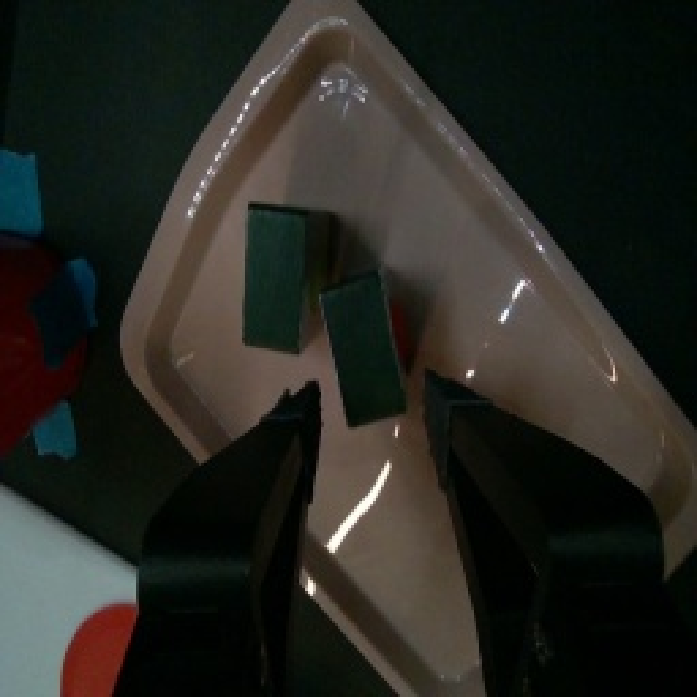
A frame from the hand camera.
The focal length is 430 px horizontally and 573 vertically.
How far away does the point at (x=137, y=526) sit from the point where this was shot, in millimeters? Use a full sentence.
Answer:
Along the camera's viewing axis, the point at (x=137, y=526) is 202 mm out.
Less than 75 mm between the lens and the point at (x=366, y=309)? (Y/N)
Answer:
N.
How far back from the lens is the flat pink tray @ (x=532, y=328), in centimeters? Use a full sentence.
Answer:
The camera is separated from the flat pink tray @ (x=532, y=328) by 15.8 cm.
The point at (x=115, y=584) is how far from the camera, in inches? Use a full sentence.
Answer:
The camera sees the point at (x=115, y=584) at a depth of 7.8 in.
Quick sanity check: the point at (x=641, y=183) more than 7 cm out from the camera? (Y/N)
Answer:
Y.
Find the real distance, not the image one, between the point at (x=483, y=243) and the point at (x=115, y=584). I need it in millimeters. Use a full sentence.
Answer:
The actual distance between the point at (x=483, y=243) and the point at (x=115, y=584) is close to 198 mm.
